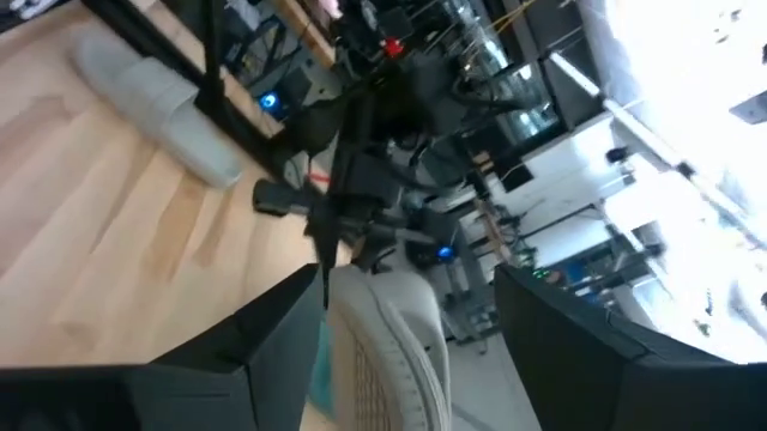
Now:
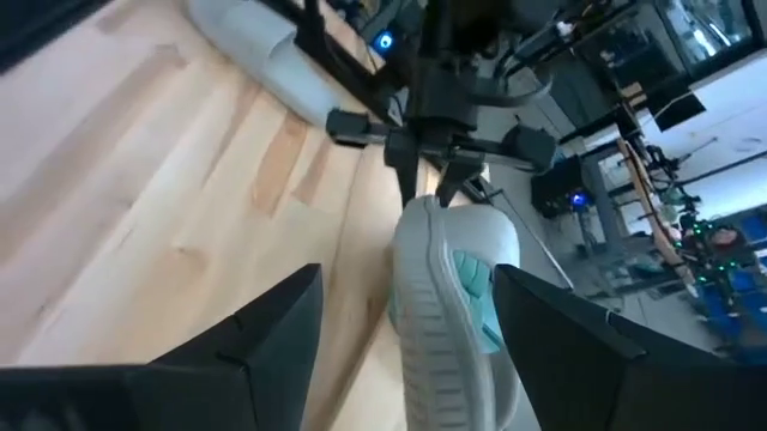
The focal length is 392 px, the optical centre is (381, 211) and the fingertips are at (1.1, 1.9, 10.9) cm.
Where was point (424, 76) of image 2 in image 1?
[354, 160]
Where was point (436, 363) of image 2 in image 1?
[408, 401]
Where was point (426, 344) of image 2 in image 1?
[398, 386]
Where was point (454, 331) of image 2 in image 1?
[418, 375]
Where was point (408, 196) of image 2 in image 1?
[329, 264]
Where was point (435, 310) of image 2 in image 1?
[401, 359]
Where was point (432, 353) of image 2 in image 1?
[404, 393]
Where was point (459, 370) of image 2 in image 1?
[423, 407]
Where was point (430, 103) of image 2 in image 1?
[356, 183]
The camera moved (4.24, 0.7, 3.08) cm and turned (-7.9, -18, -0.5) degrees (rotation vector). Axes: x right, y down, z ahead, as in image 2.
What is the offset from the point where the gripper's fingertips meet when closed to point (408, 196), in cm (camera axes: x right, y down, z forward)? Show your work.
Match in image 1: (329, 264)
Lens distortion: small
Corrected for the turn = (329, 264) rotated by (7.9, 18, 0.5) degrees = (453, 209)
Disparity in x = 453 - 408 = 45 px
Pixels from centre = 453 - 381 = 72 px
Depth = (focal length * move right - pixels from centre * move ahead) / disparity = (392 * 4.24 - 72 * 3.08) / 45 = (1662.08 - 221.76) / 45 = 1440.32 / 45 = 32.0 cm
Right of the camera = (x - centre x) * depth / focal length = (408 - 381) * 32.0 / 392 = 2.2 cm
Down from the camera = (y - centre y) * depth / focal length = (196 - 211) * 32.0 / 392 = -1.2 cm
From the fingertips = (right, down, depth) - fingertips = (2.2, -1.2, 32.0) - (1.1, 1.9, 10.9) = (1.1, -3.1, 21.1) cm
Would closing now pinch that exact spot? no
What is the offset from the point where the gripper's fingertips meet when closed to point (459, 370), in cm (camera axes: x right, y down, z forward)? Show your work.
Match in image 1: (423, 407)
Lens distortion: small
Corrected for the turn = (423, 407) rotated by (7.9, 18, 0.5) degrees = (548, 357)
Disparity in x = 548 - 459 = 89 px
Pixels from centre = 548 - 381 = 167 px
Depth = (focal length * move right - pixels from centre * move ahead) / disparity = (392 * 4.24 - 167 * 3.08) / 89 = (1662.08 - 514.36) / 89 = 1147.72 / 89 = 12.9 cm
Right of the camera = (x - centre x) * depth / focal length = (459 - 381) * 12.9 / 392 = 2.6 cm
Down from the camera = (y - centre y) * depth / focal length = (370 - 211) * 12.9 / 392 = 5.2 cm
From the fingertips = (right, down, depth) - fingertips = (2.6, 5.2, 12.9) - (1.1, 1.9, 10.9) = (1.5, 3.3, 2.0) cm
Would closing now pinch that exact spot? no
